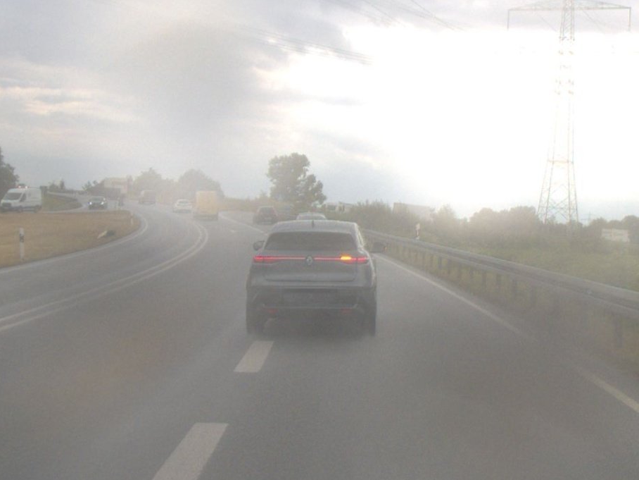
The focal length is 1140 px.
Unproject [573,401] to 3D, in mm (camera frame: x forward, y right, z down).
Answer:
(9920, 2246, 1361)

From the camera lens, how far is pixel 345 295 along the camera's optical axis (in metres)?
14.1

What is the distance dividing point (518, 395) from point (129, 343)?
20.0ft

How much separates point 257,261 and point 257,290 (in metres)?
0.35

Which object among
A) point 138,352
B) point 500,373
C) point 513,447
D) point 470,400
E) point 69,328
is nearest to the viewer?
point 513,447

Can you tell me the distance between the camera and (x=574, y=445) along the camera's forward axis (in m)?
7.91

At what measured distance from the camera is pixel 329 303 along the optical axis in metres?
14.1

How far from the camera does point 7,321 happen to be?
18.0 metres

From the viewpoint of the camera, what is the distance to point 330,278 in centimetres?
1411

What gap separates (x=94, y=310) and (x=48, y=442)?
38.8ft

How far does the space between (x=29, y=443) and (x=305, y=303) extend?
6203 mm

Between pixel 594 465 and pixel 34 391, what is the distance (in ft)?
18.3

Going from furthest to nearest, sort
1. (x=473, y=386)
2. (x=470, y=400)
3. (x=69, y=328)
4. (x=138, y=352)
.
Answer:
1. (x=69, y=328)
2. (x=138, y=352)
3. (x=473, y=386)
4. (x=470, y=400)

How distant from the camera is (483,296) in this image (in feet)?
78.0

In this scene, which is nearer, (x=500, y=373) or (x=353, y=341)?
(x=500, y=373)

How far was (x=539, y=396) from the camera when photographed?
10.3 meters

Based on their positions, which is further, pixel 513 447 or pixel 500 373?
pixel 500 373

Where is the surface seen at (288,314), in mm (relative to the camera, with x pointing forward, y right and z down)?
(14095, -371, 876)

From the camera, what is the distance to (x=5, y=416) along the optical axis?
30.7 ft

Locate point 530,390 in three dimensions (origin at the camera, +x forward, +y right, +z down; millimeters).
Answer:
(10339, 1934, 1323)

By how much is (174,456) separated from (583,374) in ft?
16.9

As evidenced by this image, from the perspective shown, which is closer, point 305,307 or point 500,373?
point 500,373

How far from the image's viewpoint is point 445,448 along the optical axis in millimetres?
7834
